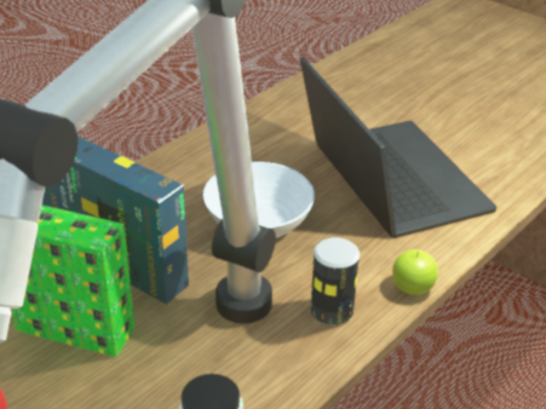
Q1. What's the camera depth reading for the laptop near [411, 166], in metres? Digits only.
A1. 1.65

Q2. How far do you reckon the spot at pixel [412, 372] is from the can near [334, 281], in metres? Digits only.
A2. 1.13

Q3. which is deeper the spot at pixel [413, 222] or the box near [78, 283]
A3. spot at pixel [413, 222]

